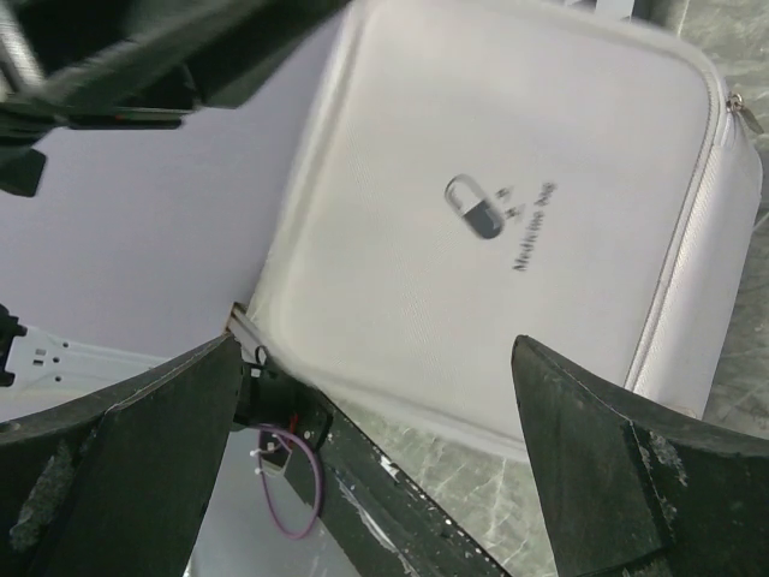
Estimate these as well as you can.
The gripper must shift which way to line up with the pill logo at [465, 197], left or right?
Right.

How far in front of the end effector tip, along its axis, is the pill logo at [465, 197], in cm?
12.8cm.

